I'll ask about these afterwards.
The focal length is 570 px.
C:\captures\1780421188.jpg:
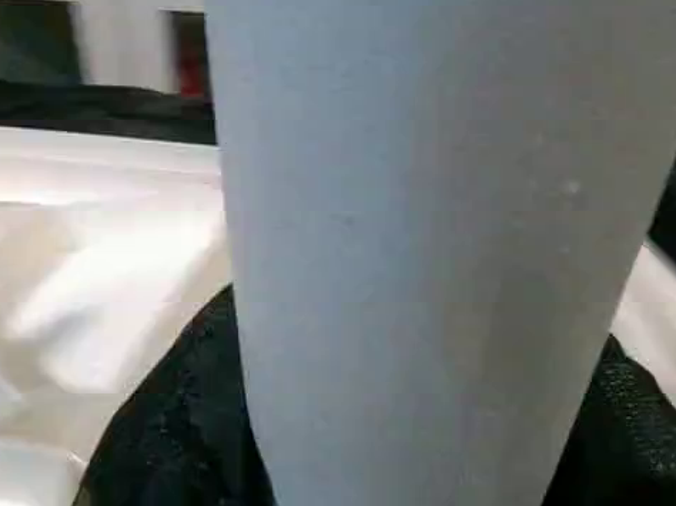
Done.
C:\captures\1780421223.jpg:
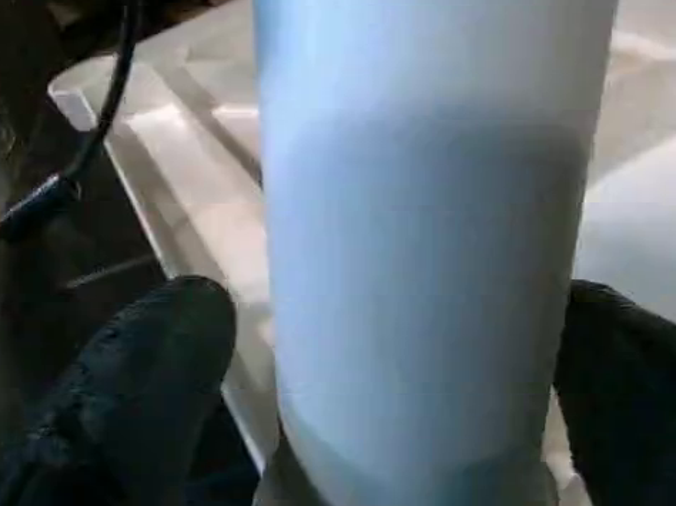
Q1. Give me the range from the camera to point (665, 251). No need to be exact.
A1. 21 cm.

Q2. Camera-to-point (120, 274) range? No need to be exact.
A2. 28 cm.

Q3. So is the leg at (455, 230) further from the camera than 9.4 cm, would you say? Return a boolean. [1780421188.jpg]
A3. False

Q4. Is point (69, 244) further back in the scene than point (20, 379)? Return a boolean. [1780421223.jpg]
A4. True

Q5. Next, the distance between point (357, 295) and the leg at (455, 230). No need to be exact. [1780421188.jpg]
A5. 1 cm.

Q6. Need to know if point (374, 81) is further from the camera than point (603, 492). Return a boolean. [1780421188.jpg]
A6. False

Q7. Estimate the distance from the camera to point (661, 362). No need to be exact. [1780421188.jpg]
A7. 25 cm.

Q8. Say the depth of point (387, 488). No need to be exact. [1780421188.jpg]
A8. 6 cm.

